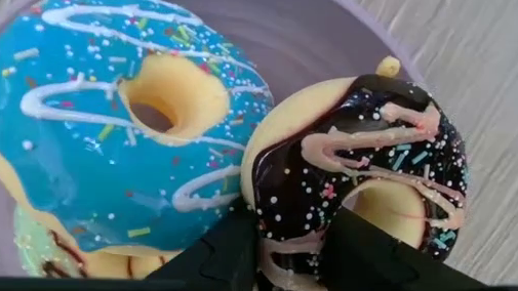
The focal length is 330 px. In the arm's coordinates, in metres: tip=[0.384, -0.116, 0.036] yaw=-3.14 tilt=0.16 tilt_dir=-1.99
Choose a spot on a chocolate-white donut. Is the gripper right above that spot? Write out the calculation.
Chocolate-white donut: pixel (365, 162)
Where the gripper would land: (276, 212)
Error right in the image ≈ 0.019 m
Error up in the image ≈ 0.022 m
Image right, in the arm's axes = (cos(yaw), sin(yaw)) = (cos(-3.14), sin(-3.14)) = (-1.000, -0.002)
Image up, in the arm's axes = (-sin(yaw), cos(yaw)) = (0.002, -1.000)
Move = error right · image right + error up · image up = 0.019 · (-1.000, -0.002) + 0.022 · (0.002, -1.000) = (-0.019, -0.022) m
New position = tip + move = (0.384, -0.116) + (-0.019, -0.022) = (0.365, -0.138) m
Distance to move = √((-0.019)² + (-0.022)²) = 0.029 m
Lined up (within 0.02 m)? 0.029 ≥ 0.02, so no
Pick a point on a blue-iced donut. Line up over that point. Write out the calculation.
Blue-iced donut: pixel (110, 121)
Where the gripper would land: (276, 212)
Error right in the image ≈ -0.043 m
Error up in the image ≈ 0.033 m
Image right, in the arm's axes = (cos(yaw), sin(yaw)) = (cos(-3.14), sin(-3.14)) = (-1.000, -0.002)
Image up, in the arm's axes = (-sin(yaw), cos(yaw)) = (0.002, -1.000)
Move = error right · image right + error up · image up = -0.043 · (-1.000, -0.002) + 0.033 · (0.002, -1.000) = (0.043, -0.033) m
New position = tip + move = (0.384, -0.116) + (0.043, -0.033) = (0.427, -0.149) m
Distance to move = √(0.043² + (-0.033)²) = 0.054 m
Lined up to begin with (within 0.02 m)? 0.054 ≥ 0.02, so no
